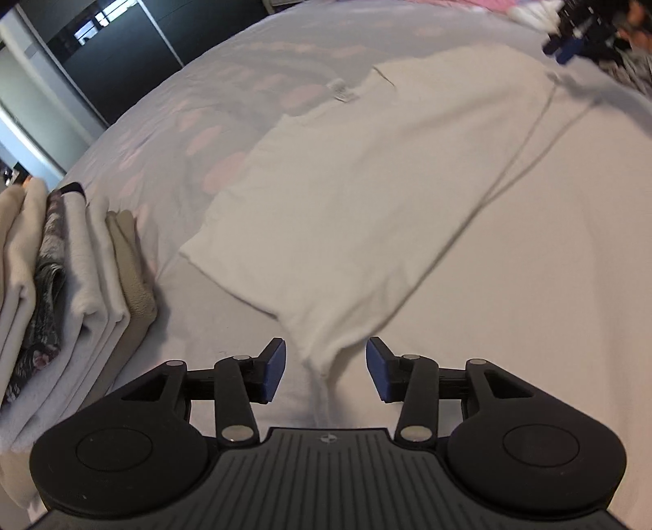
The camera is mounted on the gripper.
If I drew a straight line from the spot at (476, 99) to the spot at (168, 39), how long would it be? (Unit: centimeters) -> About 212.7 cm
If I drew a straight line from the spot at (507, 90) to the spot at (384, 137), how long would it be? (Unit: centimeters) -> About 19.7 cm
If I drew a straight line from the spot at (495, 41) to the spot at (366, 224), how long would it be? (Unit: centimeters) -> About 49.5 cm
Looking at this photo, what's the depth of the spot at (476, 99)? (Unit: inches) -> About 11.7 in
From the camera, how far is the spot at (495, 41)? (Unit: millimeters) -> About 376 mm
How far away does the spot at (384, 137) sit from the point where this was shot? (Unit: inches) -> About 11.8 in
